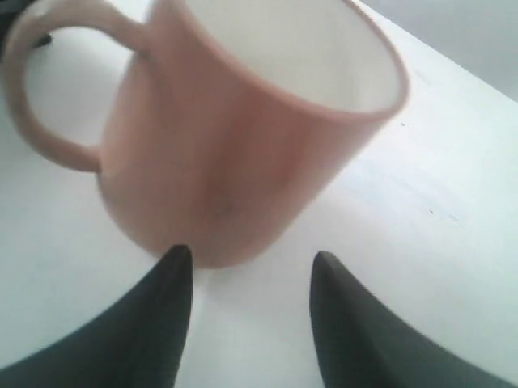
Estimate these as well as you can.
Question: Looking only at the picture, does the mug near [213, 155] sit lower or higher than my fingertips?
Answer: In the picture, the mug near [213, 155] appears higher than the fingertips.

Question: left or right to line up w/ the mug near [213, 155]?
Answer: Pretty sure it's left.

